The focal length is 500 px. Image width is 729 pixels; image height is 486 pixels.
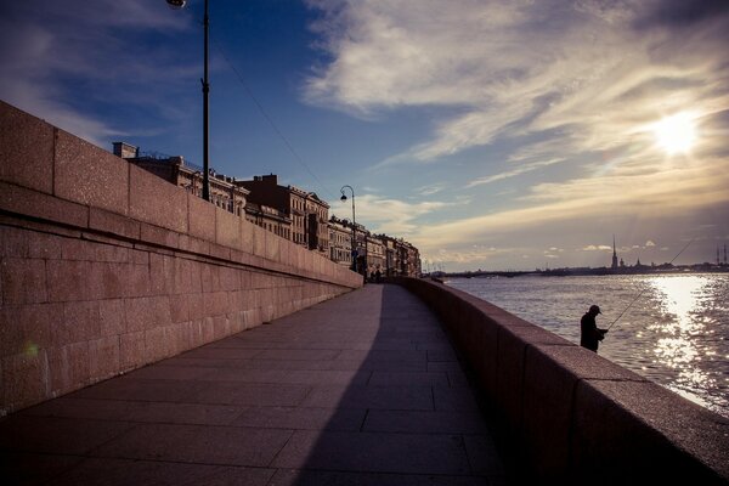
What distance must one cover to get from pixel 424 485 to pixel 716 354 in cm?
2876

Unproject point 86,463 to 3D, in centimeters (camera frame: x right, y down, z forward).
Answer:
(-174, 138, 312)

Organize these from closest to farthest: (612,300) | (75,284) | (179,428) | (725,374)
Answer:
(179,428) < (75,284) < (725,374) < (612,300)

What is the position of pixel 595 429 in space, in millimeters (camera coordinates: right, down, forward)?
(870, 701, 1867)

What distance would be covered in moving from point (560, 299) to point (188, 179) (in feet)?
177

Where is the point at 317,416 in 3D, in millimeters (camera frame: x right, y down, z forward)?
(-386, 1429, 4098)

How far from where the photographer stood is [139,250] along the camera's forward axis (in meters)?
6.03

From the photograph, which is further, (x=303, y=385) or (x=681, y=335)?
(x=681, y=335)

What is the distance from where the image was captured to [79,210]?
192 inches

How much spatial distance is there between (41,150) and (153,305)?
2.45 meters

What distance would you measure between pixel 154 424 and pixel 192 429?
0.36 m

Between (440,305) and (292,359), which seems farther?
(440,305)

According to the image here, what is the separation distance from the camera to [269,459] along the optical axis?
10.4 ft

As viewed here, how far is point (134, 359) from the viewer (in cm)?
582

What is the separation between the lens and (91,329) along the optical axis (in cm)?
507

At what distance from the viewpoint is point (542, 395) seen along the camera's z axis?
8.70ft

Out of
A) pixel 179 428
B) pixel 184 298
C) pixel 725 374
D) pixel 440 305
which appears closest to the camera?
pixel 179 428

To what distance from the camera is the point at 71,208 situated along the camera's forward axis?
4.77 m

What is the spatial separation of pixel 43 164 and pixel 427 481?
166 inches

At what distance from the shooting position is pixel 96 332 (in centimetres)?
515

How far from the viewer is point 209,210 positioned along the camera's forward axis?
812 cm

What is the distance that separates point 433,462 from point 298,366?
10.9ft
